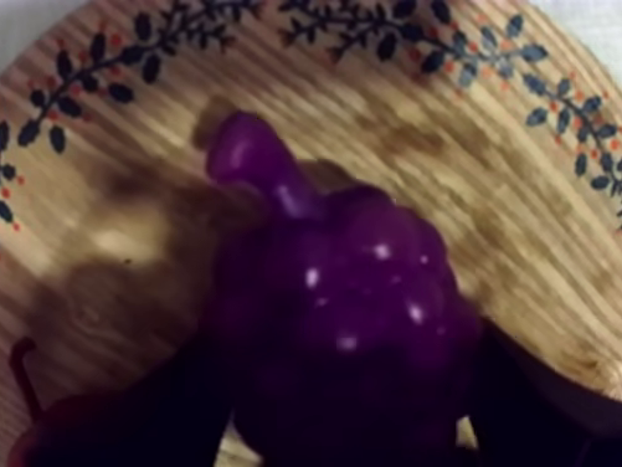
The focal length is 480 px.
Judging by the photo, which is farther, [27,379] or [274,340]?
[27,379]

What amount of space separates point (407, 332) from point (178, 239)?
0.254ft

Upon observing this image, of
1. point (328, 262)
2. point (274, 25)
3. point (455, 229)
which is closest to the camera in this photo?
point (328, 262)

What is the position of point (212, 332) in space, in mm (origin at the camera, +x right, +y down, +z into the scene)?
(-23, 23, 110)

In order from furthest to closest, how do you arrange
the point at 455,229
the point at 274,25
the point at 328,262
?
the point at 455,229, the point at 274,25, the point at 328,262

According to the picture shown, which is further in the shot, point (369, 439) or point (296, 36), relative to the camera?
point (296, 36)

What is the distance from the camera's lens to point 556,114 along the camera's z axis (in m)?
0.136

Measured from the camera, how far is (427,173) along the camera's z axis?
14.4 centimetres

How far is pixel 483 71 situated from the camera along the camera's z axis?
0.431ft

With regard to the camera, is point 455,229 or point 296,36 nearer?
point 296,36

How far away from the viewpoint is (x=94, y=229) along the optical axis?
0.137 metres

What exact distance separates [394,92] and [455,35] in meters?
0.026

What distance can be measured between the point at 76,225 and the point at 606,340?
19.7 cm

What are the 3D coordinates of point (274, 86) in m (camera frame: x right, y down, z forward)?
(-0.010, -0.041, 0.130)

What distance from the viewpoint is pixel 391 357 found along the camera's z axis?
9.9 cm

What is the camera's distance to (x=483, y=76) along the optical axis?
13.2cm

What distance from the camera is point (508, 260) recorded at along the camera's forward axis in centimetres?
15.4

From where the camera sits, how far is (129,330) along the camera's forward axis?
14.9 cm

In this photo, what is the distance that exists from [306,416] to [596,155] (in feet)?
0.409

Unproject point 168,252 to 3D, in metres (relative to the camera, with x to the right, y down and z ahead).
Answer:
(-0.044, 0.006, 0.143)

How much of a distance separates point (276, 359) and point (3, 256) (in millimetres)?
100

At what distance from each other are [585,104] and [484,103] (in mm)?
37

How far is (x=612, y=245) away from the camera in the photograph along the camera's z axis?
0.151 metres
